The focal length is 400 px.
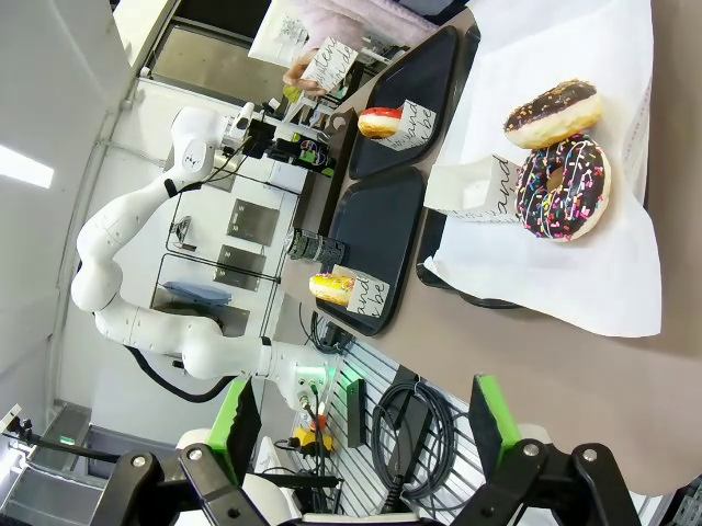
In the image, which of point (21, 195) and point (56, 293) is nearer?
point (21, 195)

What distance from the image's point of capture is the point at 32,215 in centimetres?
250.5

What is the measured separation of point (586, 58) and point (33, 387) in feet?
14.682

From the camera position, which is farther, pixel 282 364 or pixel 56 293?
pixel 56 293

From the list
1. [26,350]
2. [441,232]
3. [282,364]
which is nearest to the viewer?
[441,232]

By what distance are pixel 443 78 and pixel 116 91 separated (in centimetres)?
391.6

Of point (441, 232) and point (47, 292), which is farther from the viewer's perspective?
point (47, 292)

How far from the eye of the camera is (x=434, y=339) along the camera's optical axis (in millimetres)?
455

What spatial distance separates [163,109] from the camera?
360.2 centimetres

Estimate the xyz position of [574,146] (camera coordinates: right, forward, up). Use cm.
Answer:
(17.8, 26.5, 10.0)

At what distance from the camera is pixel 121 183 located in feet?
11.763

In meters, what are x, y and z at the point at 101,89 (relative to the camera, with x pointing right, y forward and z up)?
(-2.227, 2.903, 1.703)

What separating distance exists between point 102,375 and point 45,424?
3.221 feet

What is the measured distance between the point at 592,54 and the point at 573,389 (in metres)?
0.297

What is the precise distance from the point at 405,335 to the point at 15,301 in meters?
3.444

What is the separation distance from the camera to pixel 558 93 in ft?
0.860

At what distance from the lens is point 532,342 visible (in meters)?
0.323

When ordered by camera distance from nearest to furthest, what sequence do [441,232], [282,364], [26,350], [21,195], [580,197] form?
[580,197] → [441,232] → [282,364] → [21,195] → [26,350]

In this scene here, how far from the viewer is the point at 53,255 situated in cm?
303.3

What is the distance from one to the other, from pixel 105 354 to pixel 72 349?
410 millimetres

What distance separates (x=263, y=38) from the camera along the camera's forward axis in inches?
89.51

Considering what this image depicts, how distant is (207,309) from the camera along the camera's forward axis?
3914mm

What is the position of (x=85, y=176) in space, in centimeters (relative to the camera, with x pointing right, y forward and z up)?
(-257.2, 329.8, 97.5)
